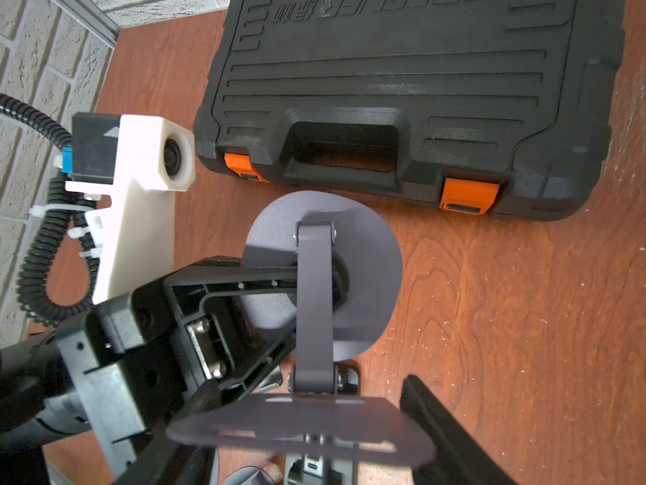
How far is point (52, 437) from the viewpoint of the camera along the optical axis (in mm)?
126

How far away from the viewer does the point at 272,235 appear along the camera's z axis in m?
0.141

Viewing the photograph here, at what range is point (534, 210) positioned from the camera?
0.203m

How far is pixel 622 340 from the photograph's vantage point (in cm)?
21.8

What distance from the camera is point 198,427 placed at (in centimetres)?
6.9

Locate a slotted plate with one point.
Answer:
(304, 436)

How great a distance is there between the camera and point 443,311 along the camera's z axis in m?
0.258

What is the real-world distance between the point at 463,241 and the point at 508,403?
0.130m

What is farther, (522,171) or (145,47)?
(145,47)

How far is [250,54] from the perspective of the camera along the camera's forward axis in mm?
283

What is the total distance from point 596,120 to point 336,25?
0.704ft

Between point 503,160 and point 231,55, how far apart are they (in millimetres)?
281

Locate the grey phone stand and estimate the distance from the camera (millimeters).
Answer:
[324,259], 117 millimeters

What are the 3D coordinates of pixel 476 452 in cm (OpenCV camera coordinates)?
(3.5, 4.5, 6.5)

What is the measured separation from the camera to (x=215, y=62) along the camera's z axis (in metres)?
0.297

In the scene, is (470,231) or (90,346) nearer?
(90,346)

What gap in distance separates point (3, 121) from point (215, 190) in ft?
1.459

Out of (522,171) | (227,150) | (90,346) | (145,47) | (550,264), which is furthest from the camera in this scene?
(145,47)

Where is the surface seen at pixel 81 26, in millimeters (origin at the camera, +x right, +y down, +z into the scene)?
(-489, -408, 525)
